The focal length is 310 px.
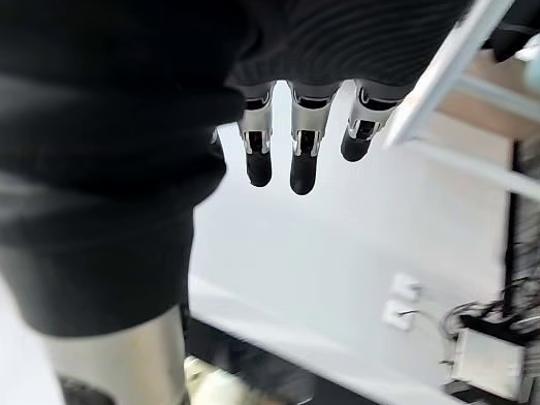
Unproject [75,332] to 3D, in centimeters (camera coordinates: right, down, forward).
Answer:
(-3.1, 2.1, 5.1)

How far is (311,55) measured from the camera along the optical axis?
66 mm

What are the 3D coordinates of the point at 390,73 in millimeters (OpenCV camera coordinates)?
(30, -32, 76)

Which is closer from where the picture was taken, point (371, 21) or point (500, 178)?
point (371, 21)

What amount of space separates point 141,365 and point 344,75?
0.250ft

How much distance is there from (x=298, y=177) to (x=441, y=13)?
0.119 metres

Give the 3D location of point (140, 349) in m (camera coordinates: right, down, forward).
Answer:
(-0.023, 0.026, 0.057)

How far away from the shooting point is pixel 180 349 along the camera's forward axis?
0.214ft

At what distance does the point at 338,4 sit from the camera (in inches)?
2.12

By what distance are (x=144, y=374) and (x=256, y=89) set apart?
0.088m

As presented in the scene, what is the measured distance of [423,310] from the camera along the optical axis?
0.963 meters

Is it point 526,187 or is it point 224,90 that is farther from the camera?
point 526,187

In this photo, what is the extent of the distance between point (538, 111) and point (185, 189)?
1370mm

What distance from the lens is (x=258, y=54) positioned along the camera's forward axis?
0.062 m

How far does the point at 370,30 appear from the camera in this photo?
61 millimetres

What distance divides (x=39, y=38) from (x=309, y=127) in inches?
4.64

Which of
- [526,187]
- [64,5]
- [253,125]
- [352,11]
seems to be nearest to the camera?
[64,5]

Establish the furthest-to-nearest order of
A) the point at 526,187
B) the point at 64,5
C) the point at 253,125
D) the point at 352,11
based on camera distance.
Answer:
1. the point at 526,187
2. the point at 253,125
3. the point at 352,11
4. the point at 64,5

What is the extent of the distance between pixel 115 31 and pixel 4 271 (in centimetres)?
3.9

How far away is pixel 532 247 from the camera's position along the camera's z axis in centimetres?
95.3

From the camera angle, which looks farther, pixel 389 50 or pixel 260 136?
pixel 260 136

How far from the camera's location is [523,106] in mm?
1029

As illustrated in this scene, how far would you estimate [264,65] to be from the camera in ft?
0.225
